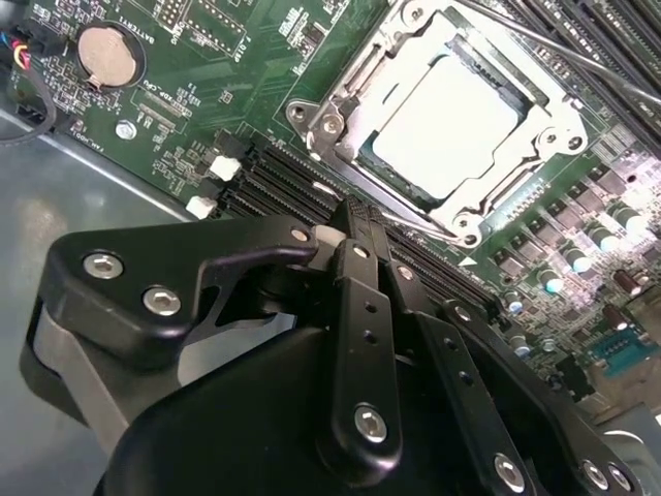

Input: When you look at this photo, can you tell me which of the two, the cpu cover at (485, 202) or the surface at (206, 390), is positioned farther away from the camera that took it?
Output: The cpu cover at (485, 202)
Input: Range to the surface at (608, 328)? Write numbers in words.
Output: Twenty-one centimetres
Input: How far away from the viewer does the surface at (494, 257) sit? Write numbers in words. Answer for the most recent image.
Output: Nineteen centimetres
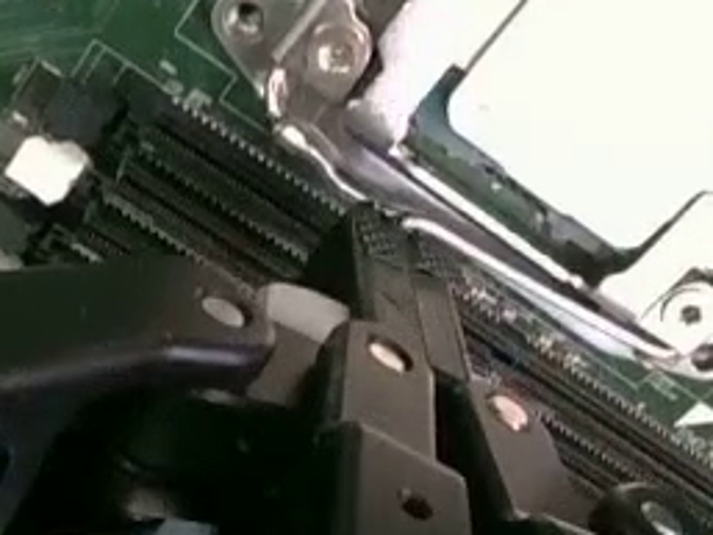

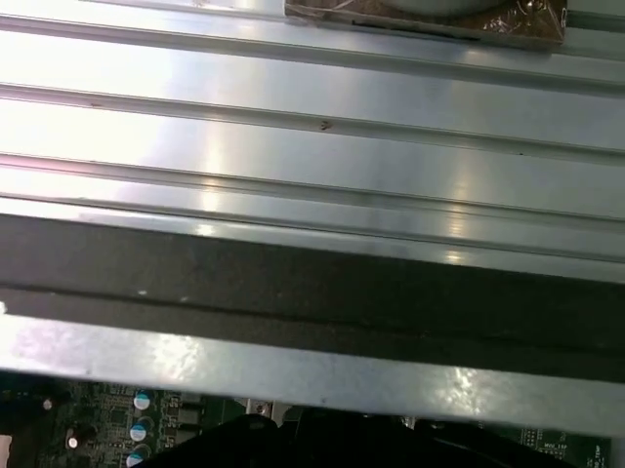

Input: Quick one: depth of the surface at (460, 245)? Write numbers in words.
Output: Twenty-three centimetres
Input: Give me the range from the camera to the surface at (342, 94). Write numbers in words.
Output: Twenty-two centimetres
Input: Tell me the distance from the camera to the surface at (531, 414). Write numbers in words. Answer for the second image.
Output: Thirteen centimetres
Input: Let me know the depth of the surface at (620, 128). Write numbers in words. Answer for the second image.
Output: Sixteen centimetres
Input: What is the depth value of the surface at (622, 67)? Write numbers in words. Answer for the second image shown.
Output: Fifteen centimetres
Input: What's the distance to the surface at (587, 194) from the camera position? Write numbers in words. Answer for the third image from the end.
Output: Sixteen centimetres
